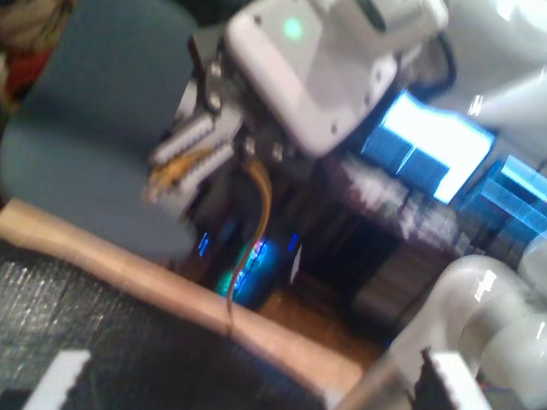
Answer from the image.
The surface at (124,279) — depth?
75.3 centimetres from the camera.

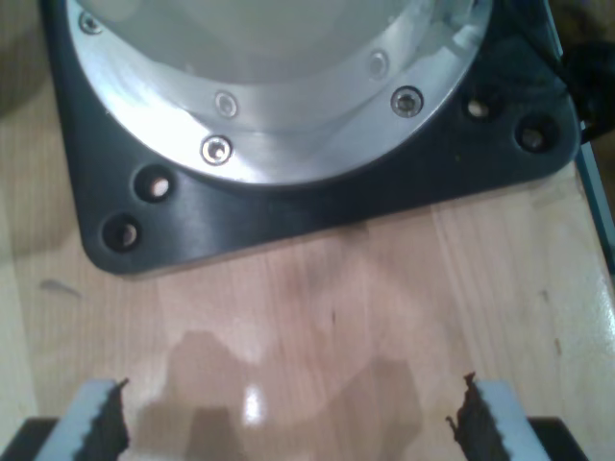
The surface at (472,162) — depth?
16.4 centimetres from the camera.

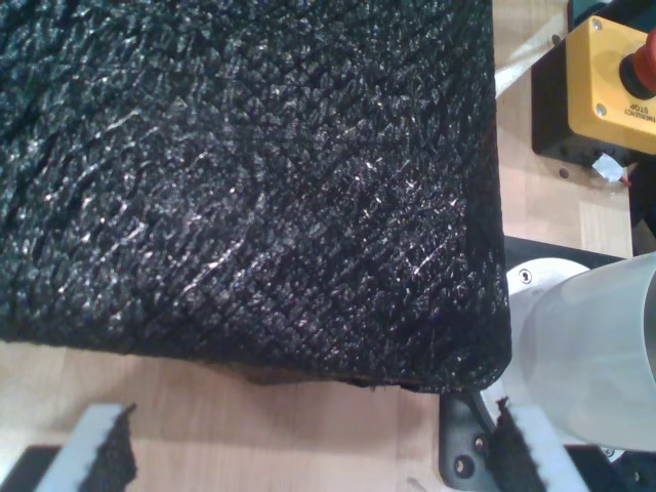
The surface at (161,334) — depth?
21.3 centimetres from the camera.

